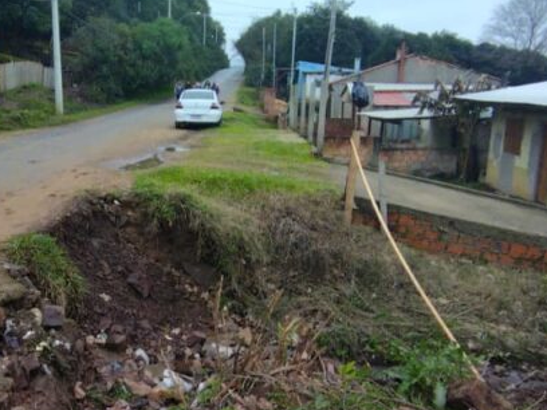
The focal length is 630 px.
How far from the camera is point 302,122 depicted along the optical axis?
82.4 ft

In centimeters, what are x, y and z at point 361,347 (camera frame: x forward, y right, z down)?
(709, 91, 155)

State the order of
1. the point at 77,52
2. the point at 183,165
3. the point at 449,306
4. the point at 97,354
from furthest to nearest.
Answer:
the point at 77,52
the point at 183,165
the point at 449,306
the point at 97,354

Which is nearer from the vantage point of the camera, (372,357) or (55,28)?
(372,357)

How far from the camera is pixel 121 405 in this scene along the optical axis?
14.3 ft

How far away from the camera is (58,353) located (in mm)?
4491

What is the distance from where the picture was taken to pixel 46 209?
7214mm

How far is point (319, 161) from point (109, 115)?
1403cm

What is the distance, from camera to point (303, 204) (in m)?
9.59

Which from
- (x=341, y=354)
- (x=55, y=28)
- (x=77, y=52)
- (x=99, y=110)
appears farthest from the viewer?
(x=77, y=52)

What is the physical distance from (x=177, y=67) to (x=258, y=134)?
2625 centimetres

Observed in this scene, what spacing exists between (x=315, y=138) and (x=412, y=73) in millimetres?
19172

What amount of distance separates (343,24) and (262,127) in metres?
37.6

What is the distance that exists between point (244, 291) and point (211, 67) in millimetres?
69208

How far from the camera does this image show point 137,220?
787 centimetres

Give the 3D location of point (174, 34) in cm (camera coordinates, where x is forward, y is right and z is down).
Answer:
(4252, -679, -1153)

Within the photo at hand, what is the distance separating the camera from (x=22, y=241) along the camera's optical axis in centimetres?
586

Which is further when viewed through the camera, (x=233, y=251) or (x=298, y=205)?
(x=298, y=205)

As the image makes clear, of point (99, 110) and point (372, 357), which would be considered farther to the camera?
point (99, 110)

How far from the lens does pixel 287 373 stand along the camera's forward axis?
15.4 feet

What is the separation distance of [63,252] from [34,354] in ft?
6.94

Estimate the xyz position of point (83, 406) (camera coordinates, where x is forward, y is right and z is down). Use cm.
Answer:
(425, -134, 142)

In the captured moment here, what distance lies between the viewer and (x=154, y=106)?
33767 millimetres
